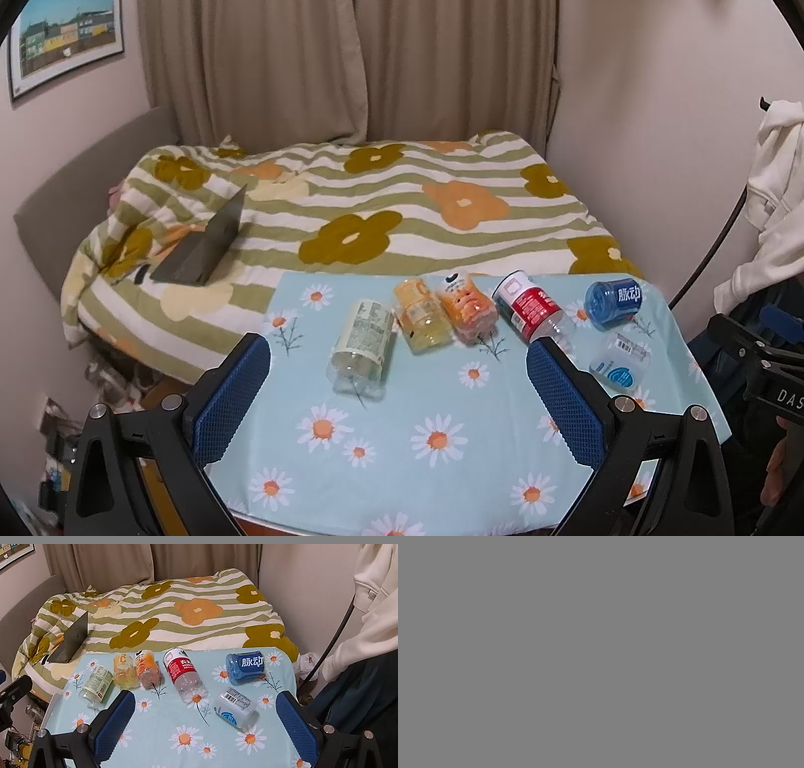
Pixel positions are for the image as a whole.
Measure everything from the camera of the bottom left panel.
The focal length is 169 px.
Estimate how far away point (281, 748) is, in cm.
27.1
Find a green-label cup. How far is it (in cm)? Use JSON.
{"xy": [97, 683], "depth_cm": 35.7}
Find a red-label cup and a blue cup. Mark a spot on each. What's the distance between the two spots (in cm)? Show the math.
Red-label cup: pixel (184, 674), depth ≈ 36.4 cm
Blue cup: pixel (245, 668), depth ≈ 37.7 cm
Offset across the image ≈ 13.8 cm
Depth offset = 37.7 − 36.4 = 1.3 cm
Distance = √(offset across the image² + depth offset²) = √(13.8² + 1.3²) = 13.9 cm
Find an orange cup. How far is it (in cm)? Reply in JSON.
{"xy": [147, 668], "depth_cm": 38.3}
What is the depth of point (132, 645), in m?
0.791
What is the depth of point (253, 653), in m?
0.396
